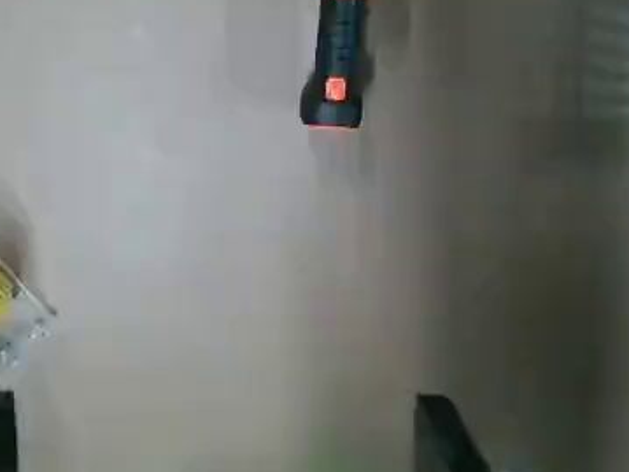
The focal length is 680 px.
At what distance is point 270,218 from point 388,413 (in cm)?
23.9

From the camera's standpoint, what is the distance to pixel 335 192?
0.618m

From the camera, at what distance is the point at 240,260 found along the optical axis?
2.087 ft

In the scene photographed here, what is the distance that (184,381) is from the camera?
2.227ft

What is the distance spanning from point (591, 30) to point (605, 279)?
23.4 centimetres

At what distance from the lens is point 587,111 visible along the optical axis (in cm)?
60.8

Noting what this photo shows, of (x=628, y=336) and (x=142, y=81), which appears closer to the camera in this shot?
(x=142, y=81)

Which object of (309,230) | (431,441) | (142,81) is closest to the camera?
(431,441)

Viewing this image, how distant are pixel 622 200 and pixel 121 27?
472 millimetres

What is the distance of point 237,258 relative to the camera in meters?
0.635

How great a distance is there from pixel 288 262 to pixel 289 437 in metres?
0.194

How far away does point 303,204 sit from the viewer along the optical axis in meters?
0.621

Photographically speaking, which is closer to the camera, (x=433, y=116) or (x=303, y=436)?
(x=433, y=116)

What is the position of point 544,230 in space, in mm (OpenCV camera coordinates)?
(210, -6, 646)

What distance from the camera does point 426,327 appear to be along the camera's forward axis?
67.4cm

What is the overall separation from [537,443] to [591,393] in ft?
0.245

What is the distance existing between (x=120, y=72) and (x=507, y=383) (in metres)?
0.476

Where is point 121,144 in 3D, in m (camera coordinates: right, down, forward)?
(-0.171, -0.081, 0.588)

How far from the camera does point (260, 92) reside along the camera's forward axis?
581 millimetres

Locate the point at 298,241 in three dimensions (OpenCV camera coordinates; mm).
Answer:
(-16, 4, 633)

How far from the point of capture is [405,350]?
2.239ft

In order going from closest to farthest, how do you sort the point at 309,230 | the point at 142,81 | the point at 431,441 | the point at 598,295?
the point at 431,441
the point at 142,81
the point at 309,230
the point at 598,295
